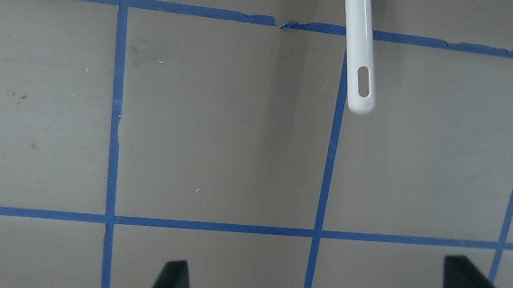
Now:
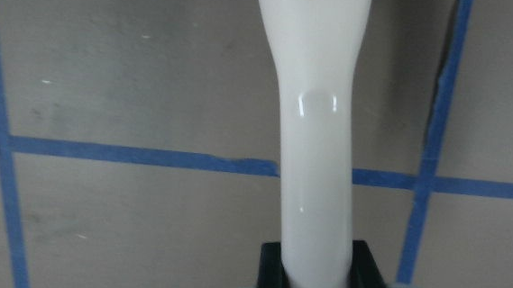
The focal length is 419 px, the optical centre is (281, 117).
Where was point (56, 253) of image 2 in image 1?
[144, 73]
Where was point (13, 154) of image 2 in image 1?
[128, 8]
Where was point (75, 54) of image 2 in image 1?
out of view
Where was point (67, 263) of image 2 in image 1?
[149, 80]
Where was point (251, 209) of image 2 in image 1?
[259, 46]
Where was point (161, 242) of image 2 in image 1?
[207, 67]
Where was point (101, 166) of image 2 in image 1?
[178, 17]
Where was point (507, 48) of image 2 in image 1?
out of view
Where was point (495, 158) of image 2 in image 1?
[387, 20]
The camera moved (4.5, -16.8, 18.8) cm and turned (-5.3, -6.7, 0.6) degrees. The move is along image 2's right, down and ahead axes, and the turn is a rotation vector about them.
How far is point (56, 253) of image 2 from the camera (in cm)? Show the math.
In image 1: (144, 73)
Lens distortion: small
Without the rotation = (144, 73) rotated by (5.3, 6.7, -0.6) degrees = (194, 36)
Disparity in y = 36 - 253 = -217 px
Pixels from centre = 36 - 117 = -81 px
Depth = (focal length × move down - pixels from centre × move ahead) / disparity = (419 × (-16.8) - (-81) × 18.8) / (-217) = (-7039.2 - (-1522.8)) / (-217) = -5516.4 / (-217) = 25.4 cm
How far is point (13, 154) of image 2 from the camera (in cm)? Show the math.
In image 1: (128, 8)
Lens distortion: small
Without the rotation = (128, 8) rotated by (5.3, 6.7, -0.6) degrees = (177, -28)
Disparity in y = -28 - 154 = -182 px
Pixels from centre = -28 - 117 = -145 px
Depth = (focal length × move down - pixels from centre × move ahead) / disparity = (419 × (-16.8) - (-145) × 18.8) / (-182) = (-7039.2 - (-2726)) / (-182) = -4313.2 / (-182) = 23.7 cm
